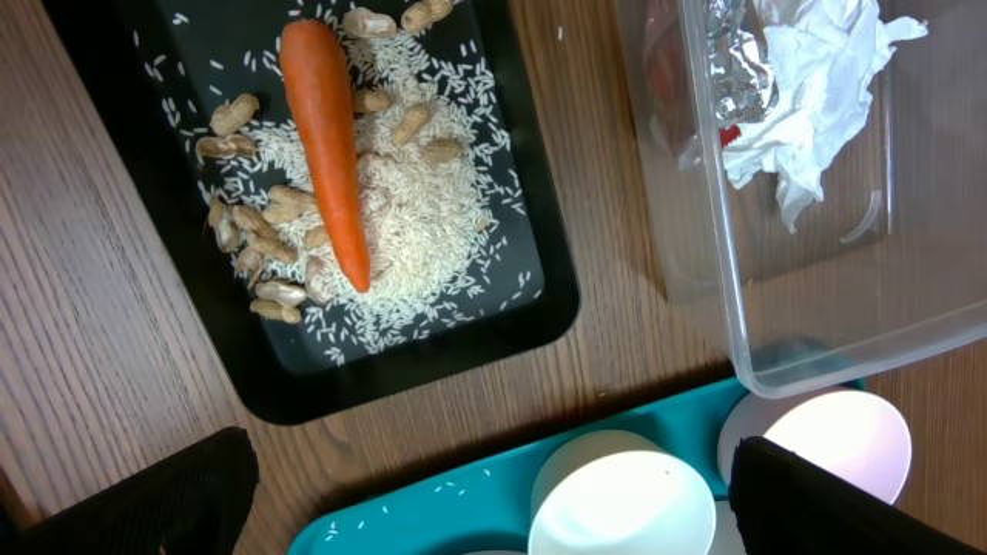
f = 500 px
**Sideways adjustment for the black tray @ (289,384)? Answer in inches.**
left: 4.7 in

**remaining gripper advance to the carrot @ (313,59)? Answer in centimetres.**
about 17.7 cm

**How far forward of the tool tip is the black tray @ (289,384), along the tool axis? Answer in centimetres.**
about 16.3 cm

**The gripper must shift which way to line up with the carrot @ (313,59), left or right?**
left

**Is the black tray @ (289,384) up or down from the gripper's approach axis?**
down

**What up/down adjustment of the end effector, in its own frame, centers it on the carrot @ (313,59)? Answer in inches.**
up: 2.4 in

